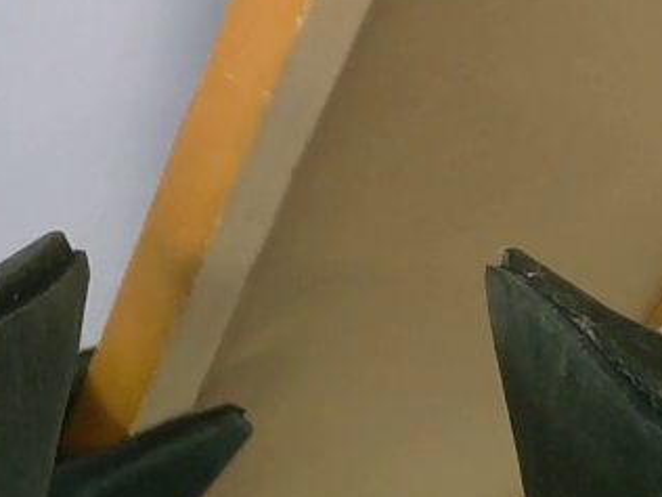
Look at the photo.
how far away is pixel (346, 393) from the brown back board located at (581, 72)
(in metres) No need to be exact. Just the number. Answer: 0.12
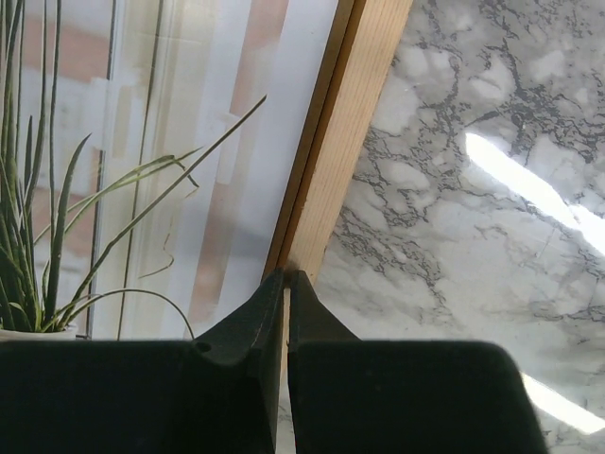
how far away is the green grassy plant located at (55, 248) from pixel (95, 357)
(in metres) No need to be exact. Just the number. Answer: 0.14
